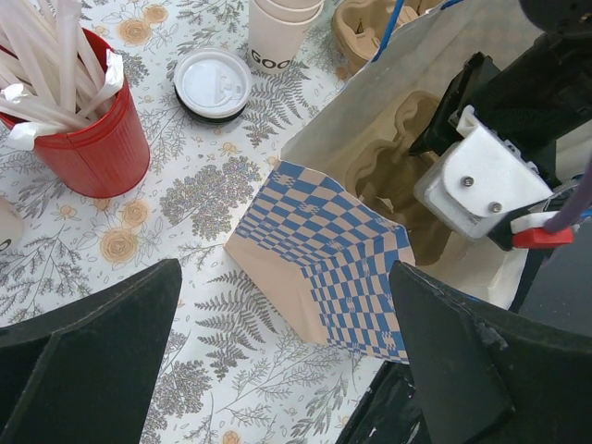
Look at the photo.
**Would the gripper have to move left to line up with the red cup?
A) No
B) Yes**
B

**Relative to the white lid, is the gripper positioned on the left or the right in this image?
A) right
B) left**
A

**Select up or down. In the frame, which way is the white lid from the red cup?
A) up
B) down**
A

